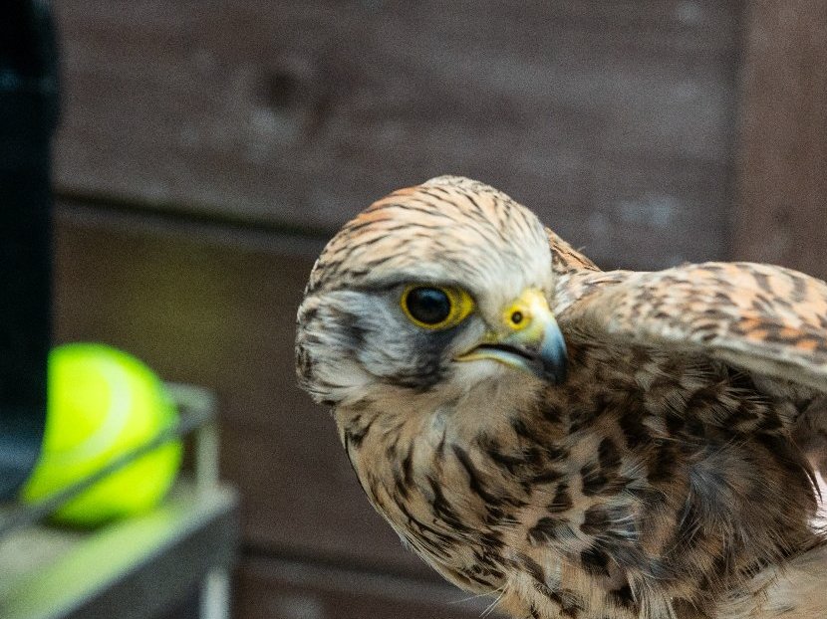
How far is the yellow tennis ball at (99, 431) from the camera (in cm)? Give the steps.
Endpoints: (95, 343), (95, 527)
Actual size ≈ 5.2 cm
Size in pixels = 527 - 343 = 184 px
Focal length ≈ 6130 px
Depth = focal length · actual size / size in pixels = 6130 · 5.2 / 184 = 173.2 cm
